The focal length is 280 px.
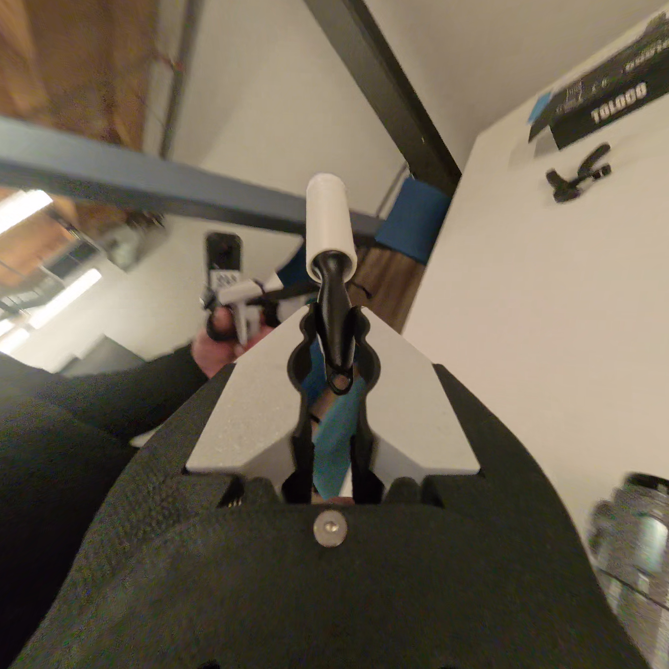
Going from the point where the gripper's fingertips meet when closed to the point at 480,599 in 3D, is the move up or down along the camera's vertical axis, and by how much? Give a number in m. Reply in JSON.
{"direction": "down", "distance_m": 0.054}

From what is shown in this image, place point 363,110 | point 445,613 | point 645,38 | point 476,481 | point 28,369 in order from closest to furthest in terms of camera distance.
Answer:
point 445,613, point 476,481, point 28,369, point 645,38, point 363,110

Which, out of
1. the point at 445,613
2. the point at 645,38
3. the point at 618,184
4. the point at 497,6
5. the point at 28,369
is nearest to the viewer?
the point at 445,613

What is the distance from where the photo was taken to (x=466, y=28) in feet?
6.42

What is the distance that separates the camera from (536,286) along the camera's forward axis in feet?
1.76

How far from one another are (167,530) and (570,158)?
41.07 inches

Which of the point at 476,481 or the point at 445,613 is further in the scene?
the point at 476,481

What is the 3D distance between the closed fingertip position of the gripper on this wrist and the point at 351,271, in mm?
29

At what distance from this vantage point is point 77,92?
3.07 meters

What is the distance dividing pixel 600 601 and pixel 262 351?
94 millimetres

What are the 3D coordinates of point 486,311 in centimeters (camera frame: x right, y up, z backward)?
(31.7, 4.8, -58.4)

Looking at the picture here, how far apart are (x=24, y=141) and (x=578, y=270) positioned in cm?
145.8

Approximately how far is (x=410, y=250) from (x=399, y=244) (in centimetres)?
4.4

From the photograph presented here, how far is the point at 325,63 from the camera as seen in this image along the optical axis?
2.45 m

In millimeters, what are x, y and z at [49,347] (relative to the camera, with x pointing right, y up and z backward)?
(-4227, -188, -4160)

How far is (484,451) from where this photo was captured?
0.07 meters

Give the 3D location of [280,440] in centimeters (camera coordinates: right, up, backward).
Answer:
(-1.3, -2.6, -6.8)

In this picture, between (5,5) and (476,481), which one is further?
(5,5)

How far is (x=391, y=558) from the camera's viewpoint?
0.150 feet

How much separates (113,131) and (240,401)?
19.222 feet

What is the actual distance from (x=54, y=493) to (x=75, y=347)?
18.009 feet

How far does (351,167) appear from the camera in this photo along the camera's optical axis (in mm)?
3067

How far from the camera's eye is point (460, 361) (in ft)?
1.80

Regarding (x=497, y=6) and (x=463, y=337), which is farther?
(x=497, y=6)

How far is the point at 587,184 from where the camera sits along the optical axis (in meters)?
0.61

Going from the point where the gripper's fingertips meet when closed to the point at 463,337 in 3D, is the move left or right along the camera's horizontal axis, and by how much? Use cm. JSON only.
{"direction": "right", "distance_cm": 26.7}

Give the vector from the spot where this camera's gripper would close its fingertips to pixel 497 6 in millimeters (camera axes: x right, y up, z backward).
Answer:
(1062, 2132, -1682)
